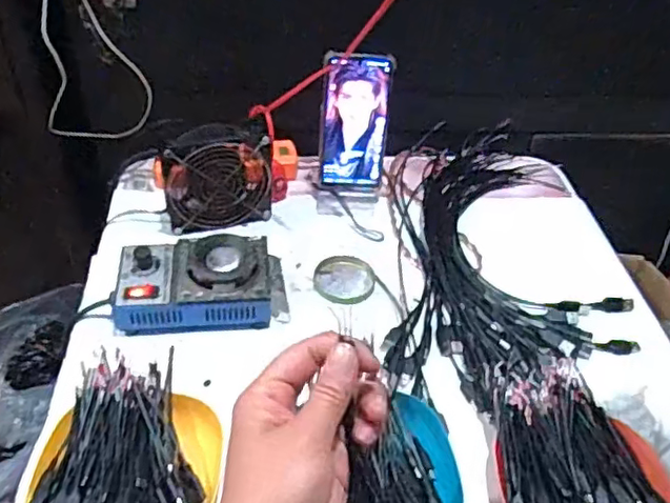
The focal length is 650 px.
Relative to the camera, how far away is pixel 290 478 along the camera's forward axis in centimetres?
30.2

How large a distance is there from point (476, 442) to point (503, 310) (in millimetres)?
156

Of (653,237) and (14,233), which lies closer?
(14,233)

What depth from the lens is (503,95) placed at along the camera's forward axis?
2.800ft

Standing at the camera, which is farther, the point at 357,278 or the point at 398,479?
the point at 357,278

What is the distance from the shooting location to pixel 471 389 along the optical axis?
603 millimetres

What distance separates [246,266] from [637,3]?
0.578m

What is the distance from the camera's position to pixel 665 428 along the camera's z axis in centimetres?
57.7

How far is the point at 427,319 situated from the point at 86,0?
50.8cm

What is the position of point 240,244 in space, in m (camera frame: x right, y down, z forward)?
(-0.095, -0.007, 0.654)

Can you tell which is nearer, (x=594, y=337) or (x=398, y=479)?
(x=398, y=479)

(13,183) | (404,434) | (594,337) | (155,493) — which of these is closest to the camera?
(155,493)

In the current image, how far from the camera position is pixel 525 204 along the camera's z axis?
818mm

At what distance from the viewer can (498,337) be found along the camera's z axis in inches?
25.07

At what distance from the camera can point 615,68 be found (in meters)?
0.838

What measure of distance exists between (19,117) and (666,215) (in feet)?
3.077

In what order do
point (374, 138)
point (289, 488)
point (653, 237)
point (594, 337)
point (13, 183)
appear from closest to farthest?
point (289, 488) → point (594, 337) → point (374, 138) → point (13, 183) → point (653, 237)

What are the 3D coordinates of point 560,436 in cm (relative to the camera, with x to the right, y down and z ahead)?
(18.2, 14.9, 52.5)

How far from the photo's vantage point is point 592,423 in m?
0.540

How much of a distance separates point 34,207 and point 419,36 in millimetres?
574

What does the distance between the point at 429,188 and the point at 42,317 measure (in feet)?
2.019

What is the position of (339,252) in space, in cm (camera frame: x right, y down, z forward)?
(0.5, 0.1, 73.9)

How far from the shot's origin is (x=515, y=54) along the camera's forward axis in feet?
2.719
